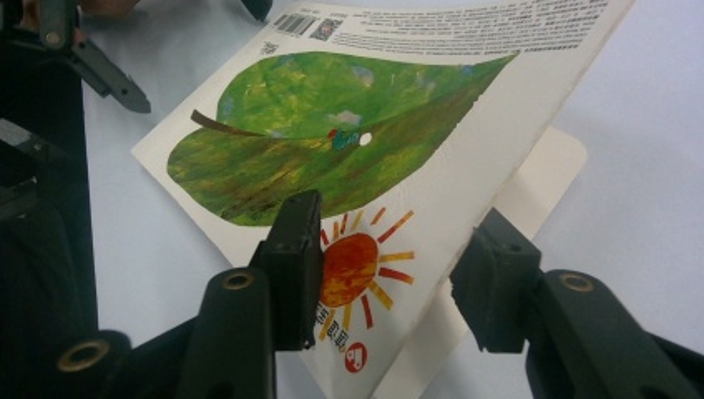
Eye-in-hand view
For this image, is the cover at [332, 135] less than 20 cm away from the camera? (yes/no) yes
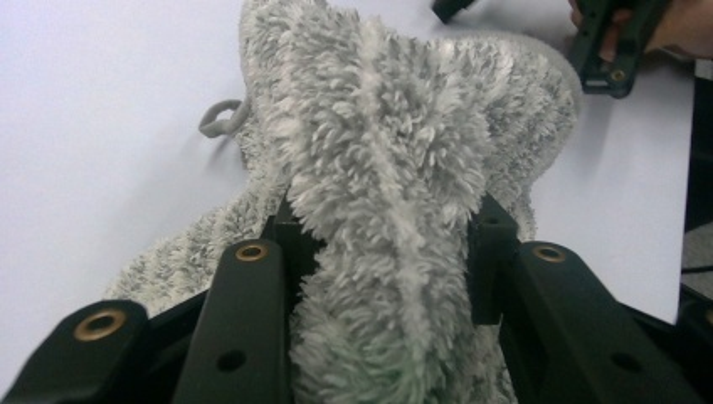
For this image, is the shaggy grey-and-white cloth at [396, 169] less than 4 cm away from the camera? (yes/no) no
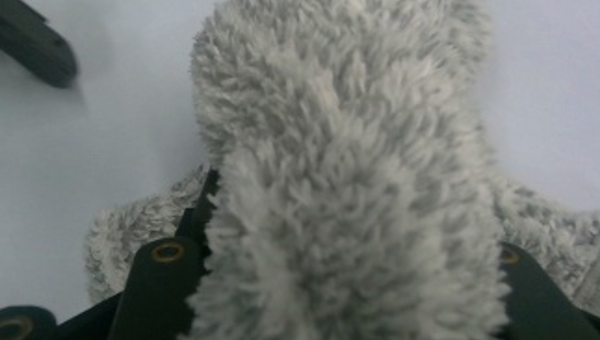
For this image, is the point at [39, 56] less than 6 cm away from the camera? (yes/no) no
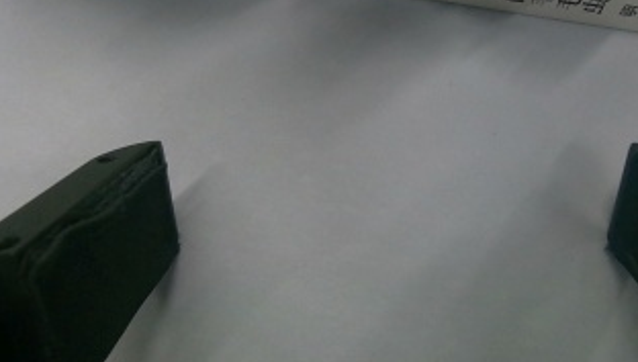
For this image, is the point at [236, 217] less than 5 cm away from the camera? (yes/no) no
